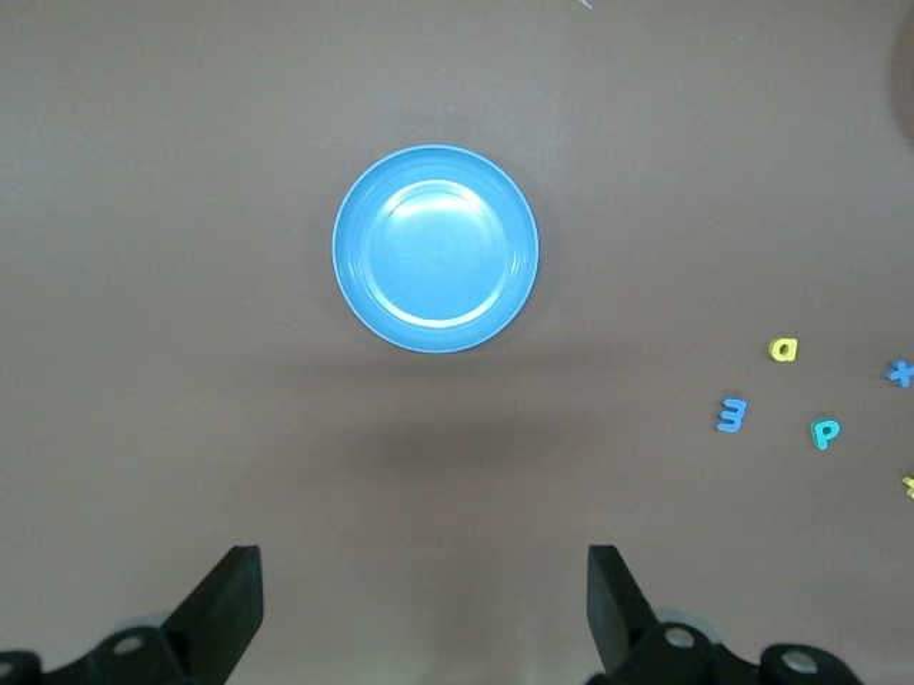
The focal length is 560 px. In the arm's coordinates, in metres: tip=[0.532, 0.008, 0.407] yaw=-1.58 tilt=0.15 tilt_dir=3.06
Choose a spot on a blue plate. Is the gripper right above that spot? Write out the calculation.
Blue plate: at (436, 243)
Spot straight below the gripper: (455, 317)
Gap right in the image: about -0.018 m
Gap up in the image: about 0.074 m
Image right, in the arm's axes = (cos(yaw), sin(yaw)) = (cos(-1.58), sin(-1.58)) = (-0.009, -1.000)
Image up, in the arm's axes = (-sin(yaw), cos(yaw)) = (1.000, -0.009)
Move = gap right * image right + gap up * image up = -0.018 * (-0.009, -1.000) + 0.074 * (1.000, -0.009) = (0.074, 0.017) m
New position = tip + move = (0.532, 0.008) + (0.074, 0.017) = (0.606, 0.025) m
Distance to move = sqrt(0.074^2 + 0.017^2) = 0.076 m
Lined up (within 0.02 m)? 0.076 >= 0.02, so no
